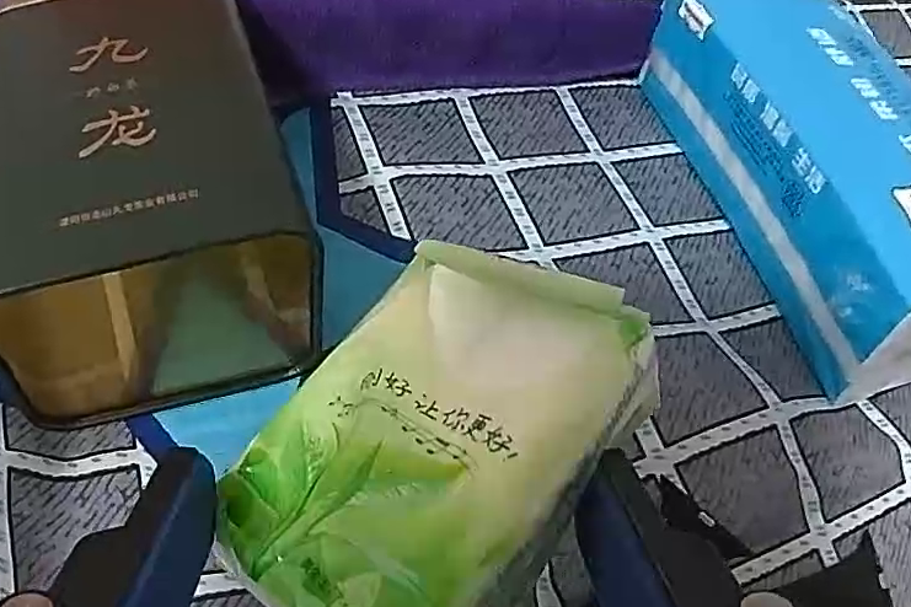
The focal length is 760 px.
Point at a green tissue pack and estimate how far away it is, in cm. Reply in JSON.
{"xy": [433, 476], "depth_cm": 10.9}
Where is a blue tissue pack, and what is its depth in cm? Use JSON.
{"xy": [839, 181], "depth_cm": 19.3}
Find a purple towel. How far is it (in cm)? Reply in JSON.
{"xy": [408, 21], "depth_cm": 25.6}
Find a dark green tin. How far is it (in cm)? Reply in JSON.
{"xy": [126, 181], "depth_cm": 15.8}
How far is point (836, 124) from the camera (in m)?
0.20
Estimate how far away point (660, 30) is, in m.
0.27
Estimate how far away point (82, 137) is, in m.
0.17
